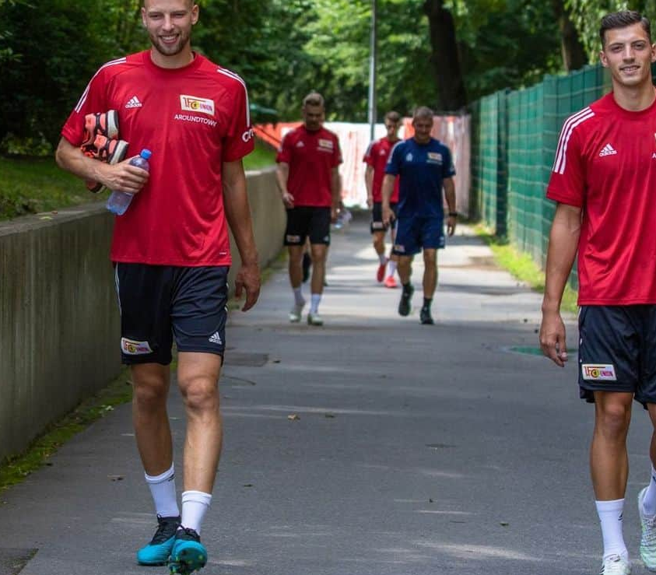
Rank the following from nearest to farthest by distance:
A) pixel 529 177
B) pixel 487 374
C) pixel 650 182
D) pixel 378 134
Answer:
pixel 650 182 < pixel 487 374 < pixel 529 177 < pixel 378 134

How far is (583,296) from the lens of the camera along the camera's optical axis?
5911 millimetres

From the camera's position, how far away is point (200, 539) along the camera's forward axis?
627 centimetres

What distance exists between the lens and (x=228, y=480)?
7837mm

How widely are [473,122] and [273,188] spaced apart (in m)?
11.6

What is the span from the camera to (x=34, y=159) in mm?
15708

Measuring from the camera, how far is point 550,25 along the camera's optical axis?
49.5 meters

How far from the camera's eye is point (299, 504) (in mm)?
7310

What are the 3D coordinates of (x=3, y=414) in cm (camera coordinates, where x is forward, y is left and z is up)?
(789, 147, -57)

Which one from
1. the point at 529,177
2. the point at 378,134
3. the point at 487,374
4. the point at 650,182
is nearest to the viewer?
the point at 650,182

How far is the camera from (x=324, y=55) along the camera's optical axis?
53590mm

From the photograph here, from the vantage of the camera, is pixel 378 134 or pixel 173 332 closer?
pixel 173 332

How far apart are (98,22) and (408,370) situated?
19.1 feet

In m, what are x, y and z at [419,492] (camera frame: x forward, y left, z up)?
(7.62, -0.40, -0.90)

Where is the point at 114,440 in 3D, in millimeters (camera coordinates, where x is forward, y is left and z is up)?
(8799, 1080, -769)

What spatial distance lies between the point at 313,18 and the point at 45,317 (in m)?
50.0

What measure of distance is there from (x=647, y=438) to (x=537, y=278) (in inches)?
469

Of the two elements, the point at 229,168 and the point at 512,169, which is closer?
the point at 229,168

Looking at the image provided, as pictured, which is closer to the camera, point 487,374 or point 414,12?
point 487,374

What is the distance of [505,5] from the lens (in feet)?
140

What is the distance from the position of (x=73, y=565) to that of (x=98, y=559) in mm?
127

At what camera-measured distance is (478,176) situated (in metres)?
34.9

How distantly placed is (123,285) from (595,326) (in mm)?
1649
